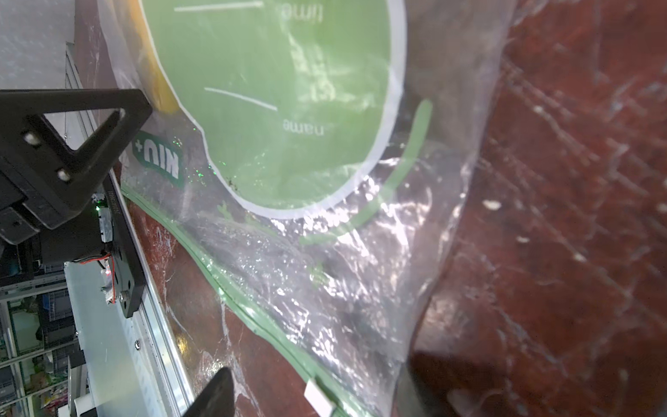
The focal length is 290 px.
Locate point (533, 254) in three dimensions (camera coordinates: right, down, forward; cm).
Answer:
(4.8, 1.0, 7.2)

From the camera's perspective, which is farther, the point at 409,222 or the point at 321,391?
the point at 321,391

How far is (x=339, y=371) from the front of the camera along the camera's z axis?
112 millimetres

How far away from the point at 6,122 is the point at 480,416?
0.745ft

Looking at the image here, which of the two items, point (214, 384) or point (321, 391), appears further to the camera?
point (321, 391)

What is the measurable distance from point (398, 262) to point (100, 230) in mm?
331

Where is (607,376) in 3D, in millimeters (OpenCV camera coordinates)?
(59, 34, 66)

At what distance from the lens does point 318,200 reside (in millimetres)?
107

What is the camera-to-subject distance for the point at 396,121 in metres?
0.085

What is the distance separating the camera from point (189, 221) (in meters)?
0.185

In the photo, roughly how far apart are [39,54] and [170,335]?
0.482 metres

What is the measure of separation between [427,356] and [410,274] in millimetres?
24

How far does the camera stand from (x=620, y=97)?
0.203ft

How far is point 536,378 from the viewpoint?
0.242 feet

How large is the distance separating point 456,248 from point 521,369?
0.104ft

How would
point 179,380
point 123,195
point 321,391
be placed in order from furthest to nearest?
point 123,195 → point 179,380 → point 321,391

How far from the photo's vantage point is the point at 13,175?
0.450 ft

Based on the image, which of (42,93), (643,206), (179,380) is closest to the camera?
(643,206)

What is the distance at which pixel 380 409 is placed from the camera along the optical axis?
10.2 centimetres

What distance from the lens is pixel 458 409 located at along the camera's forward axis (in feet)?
0.282

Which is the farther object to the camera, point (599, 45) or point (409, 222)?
point (409, 222)

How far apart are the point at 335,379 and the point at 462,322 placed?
0.188ft

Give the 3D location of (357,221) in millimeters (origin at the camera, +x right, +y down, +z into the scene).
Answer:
(8, 4, 98)
